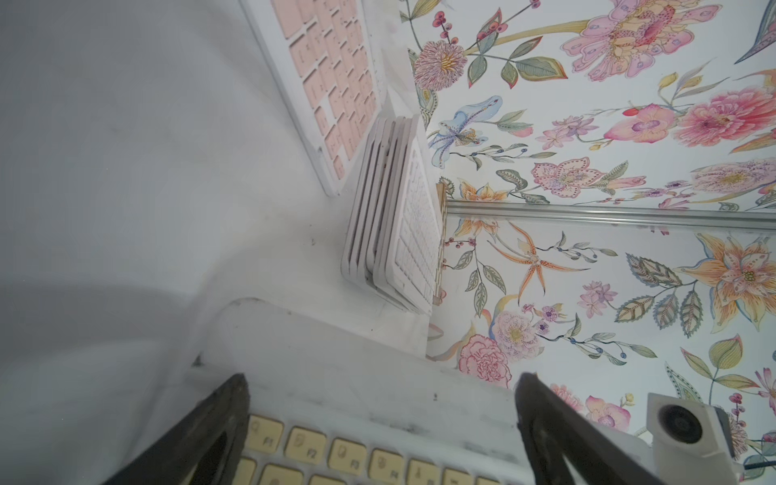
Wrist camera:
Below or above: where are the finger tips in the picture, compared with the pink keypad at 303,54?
below

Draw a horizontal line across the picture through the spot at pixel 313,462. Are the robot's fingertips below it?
no

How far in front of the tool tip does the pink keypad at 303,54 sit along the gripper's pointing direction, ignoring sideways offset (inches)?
4.3

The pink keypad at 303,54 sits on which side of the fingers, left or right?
left

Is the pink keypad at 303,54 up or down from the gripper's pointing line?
up

